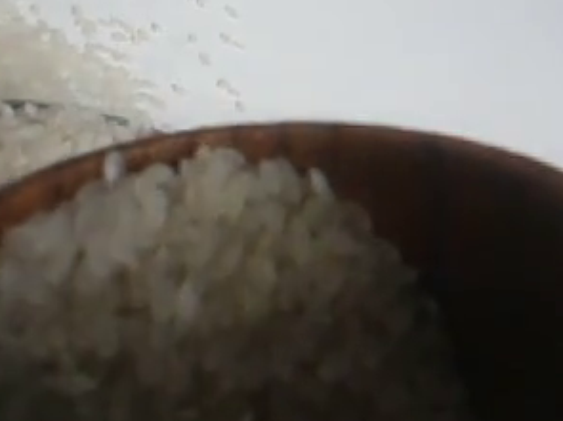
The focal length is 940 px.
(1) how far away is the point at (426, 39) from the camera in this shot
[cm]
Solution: 37.4 centimeters.
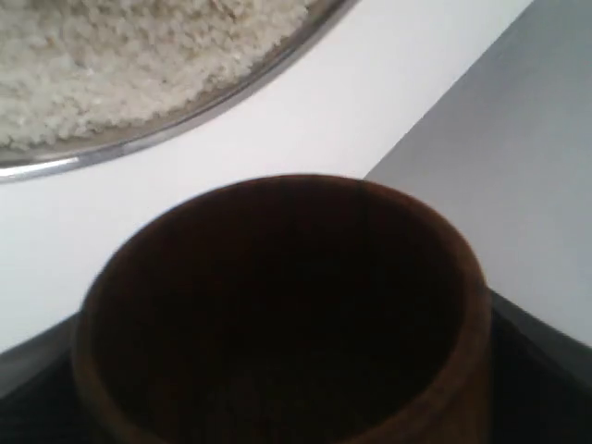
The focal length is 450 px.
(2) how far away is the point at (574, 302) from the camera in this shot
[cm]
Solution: 48.9 centimeters.
